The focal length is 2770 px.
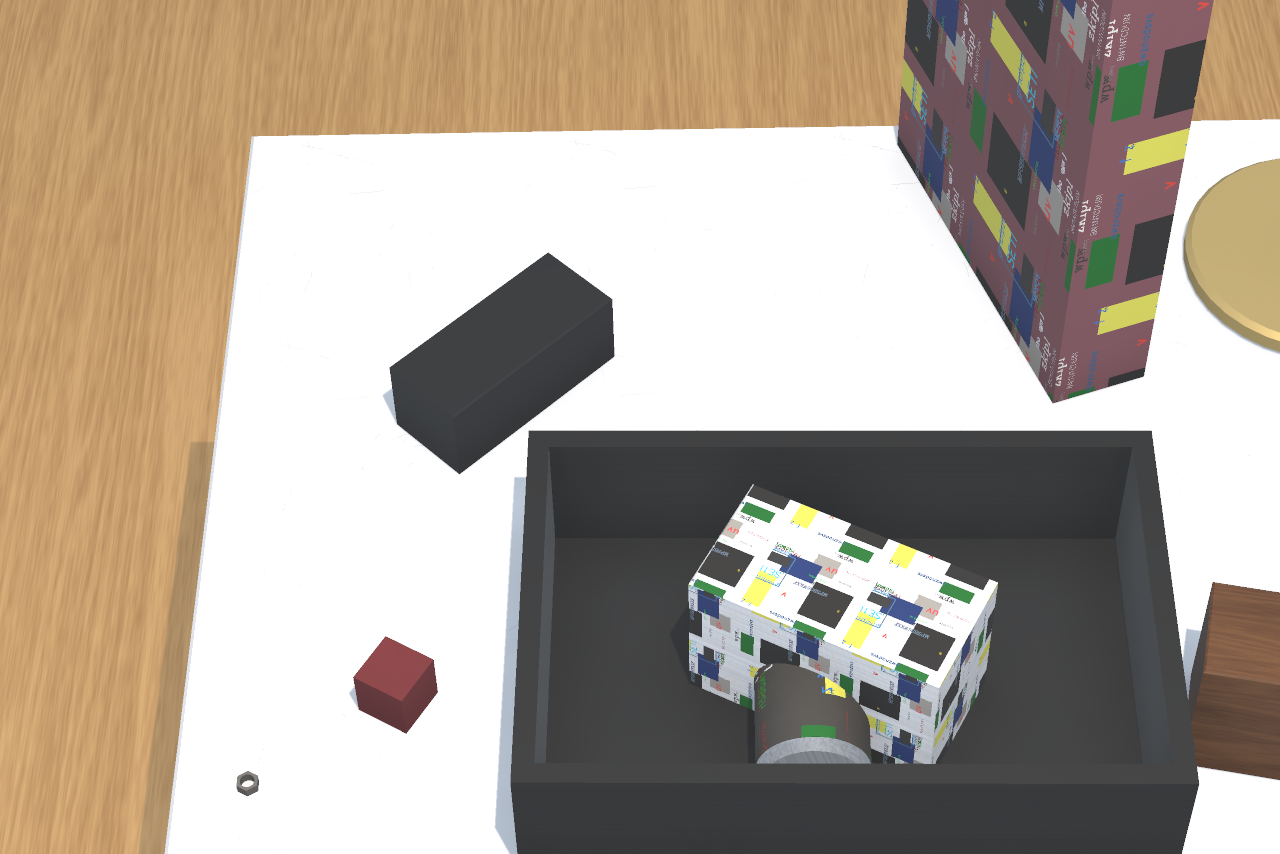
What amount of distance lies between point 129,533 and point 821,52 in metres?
0.888

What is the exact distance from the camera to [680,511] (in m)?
1.370

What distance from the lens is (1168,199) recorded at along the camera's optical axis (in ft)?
4.423

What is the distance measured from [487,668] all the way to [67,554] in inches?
46.86

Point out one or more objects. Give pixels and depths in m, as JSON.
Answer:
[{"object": "nut", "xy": [247, 777], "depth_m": 1.301}, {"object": "box", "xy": [503, 362], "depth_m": 1.405}]

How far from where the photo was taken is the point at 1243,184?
4.994 ft

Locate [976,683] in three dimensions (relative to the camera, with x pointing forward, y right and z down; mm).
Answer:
(1308, 159, 121)

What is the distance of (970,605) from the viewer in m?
1.256

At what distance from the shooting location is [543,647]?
1286mm

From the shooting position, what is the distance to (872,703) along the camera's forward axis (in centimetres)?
126.4

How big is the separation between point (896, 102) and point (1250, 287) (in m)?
1.352

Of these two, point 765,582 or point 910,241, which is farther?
point 910,241

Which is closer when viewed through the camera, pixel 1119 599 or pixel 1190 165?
pixel 1119 599

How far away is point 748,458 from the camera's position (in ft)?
4.387

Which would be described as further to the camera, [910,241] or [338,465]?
[910,241]

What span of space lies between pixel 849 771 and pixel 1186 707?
154 mm

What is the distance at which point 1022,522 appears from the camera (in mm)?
1373

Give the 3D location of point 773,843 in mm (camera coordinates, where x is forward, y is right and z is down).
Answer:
(1247, 60, 188)
